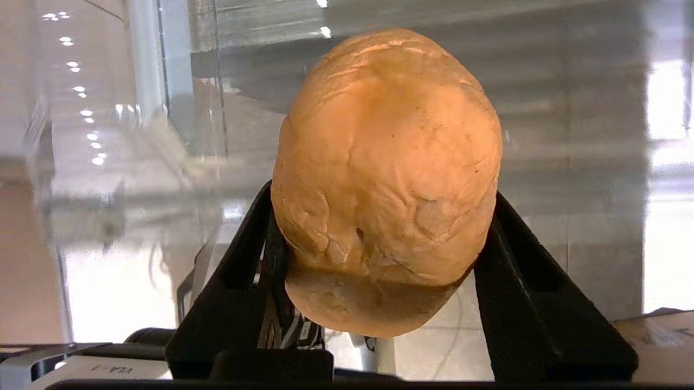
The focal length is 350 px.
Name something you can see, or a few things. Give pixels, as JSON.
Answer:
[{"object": "bun", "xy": [386, 179]}]

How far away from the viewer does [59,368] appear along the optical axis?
0.487m
